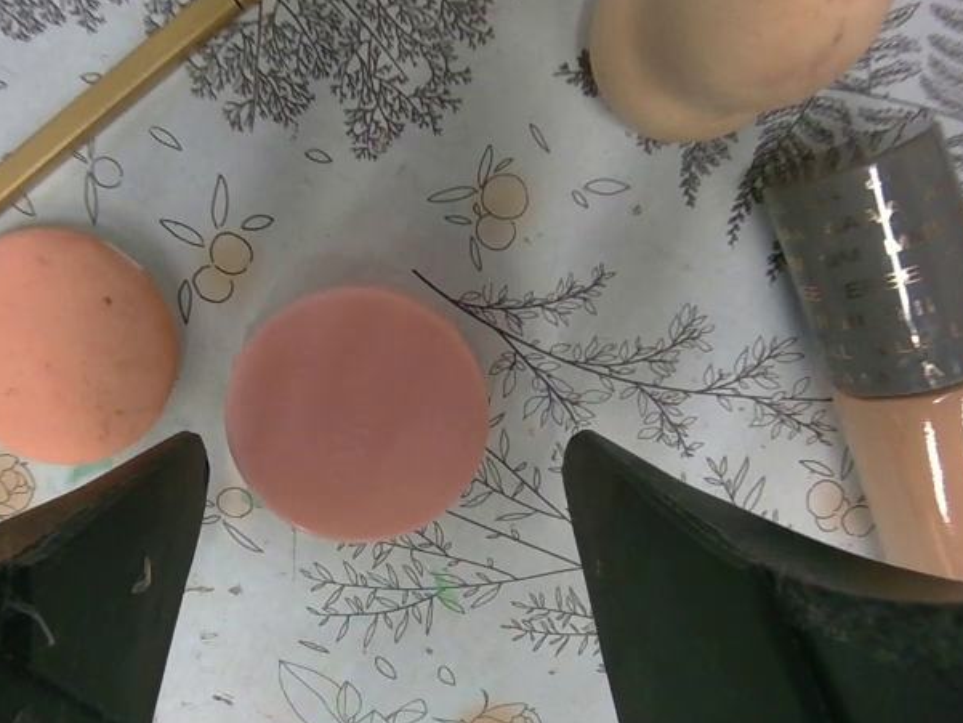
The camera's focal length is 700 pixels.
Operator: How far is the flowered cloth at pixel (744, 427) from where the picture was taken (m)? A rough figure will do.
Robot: 0.16 meters
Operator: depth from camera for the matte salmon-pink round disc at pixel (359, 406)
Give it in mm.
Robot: 142 millimeters
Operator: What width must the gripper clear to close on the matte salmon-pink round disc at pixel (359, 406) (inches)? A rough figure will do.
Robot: 2 inches
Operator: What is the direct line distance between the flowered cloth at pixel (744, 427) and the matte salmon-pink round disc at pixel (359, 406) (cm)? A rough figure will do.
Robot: 9 centimeters
